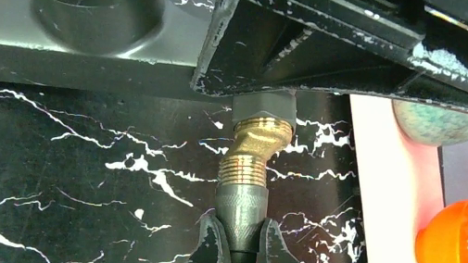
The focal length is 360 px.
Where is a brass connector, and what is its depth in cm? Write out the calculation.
Location: (259, 136)
Endpoints: (242, 184), (269, 118)
Apparent size = √((269 − 242)² + (184 − 118)²) = 71 px
Real size ≈ 3.0 cm
Depth = focal length × real size / apparent size = 360 × 3.0 / 71 = 15.2 cm
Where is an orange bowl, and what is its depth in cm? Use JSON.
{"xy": [453, 247], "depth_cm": 35.3}
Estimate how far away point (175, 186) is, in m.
0.24
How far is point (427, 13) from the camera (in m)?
0.10
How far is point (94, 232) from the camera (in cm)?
20.5
